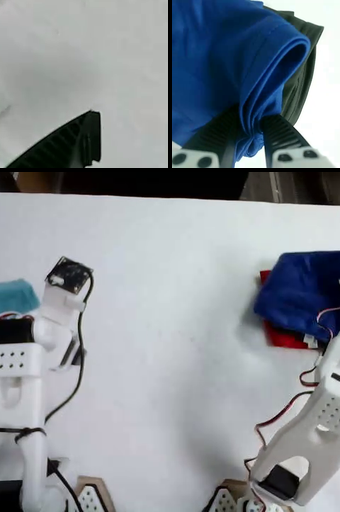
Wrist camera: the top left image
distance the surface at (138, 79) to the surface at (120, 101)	2 cm
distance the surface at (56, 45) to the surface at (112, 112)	5 cm
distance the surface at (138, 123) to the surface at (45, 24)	8 cm
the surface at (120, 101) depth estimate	20 cm
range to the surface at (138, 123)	20 cm
